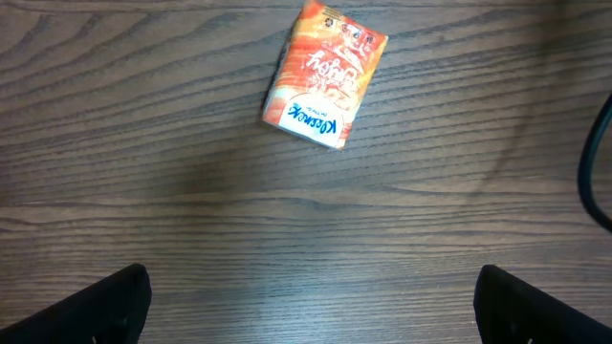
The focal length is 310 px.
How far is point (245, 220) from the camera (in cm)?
22.3
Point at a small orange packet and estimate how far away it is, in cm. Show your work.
Pixel: (335, 48)
Opposite edges: (299, 135), (347, 17)
Size in the image = √((347 - 299)² + (135 - 17)²) = 127 px
Physical size ≈ 7.2 cm
Distance from the camera = focal length · physical size / size in the image = 310 · 7.2 / 127 = 17.6 cm
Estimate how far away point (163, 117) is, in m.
0.21
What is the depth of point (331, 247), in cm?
23.1
